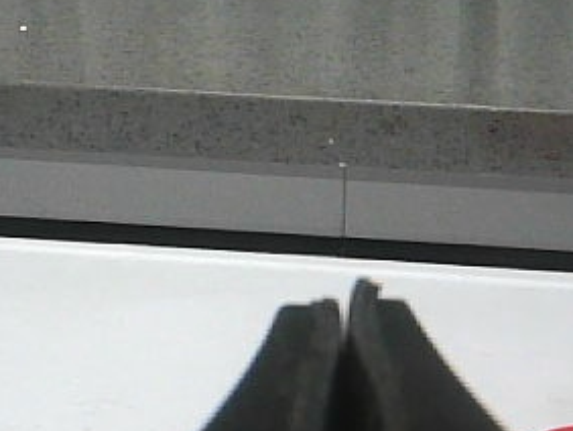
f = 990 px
viewer distance to pixel x=543, y=322:
0.517 meters
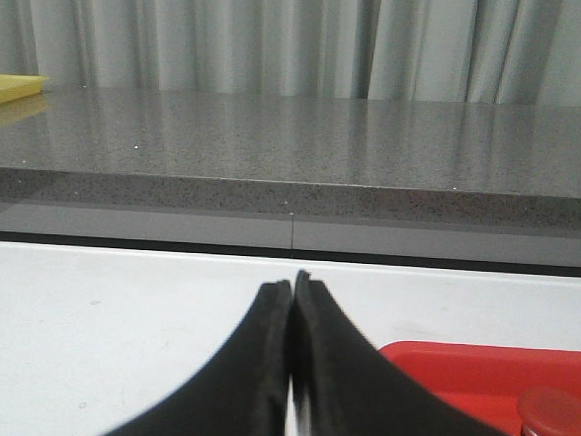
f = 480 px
viewer distance to pixel x=129, y=390:
0.378 meters
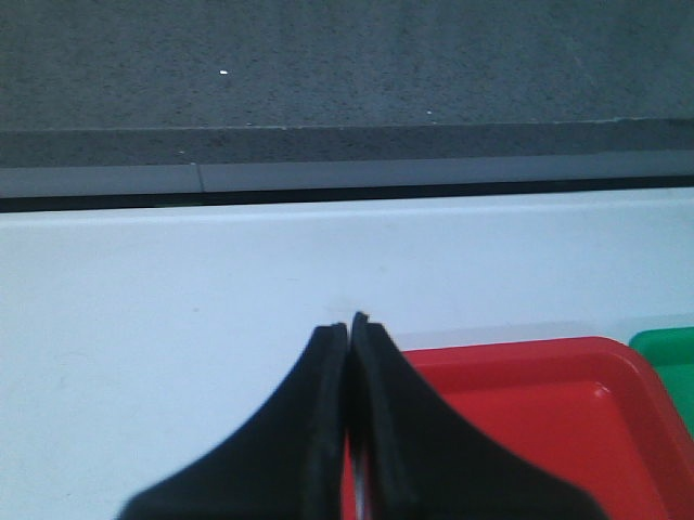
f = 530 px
viewer distance to pixel x=229, y=208:
0.516 meters
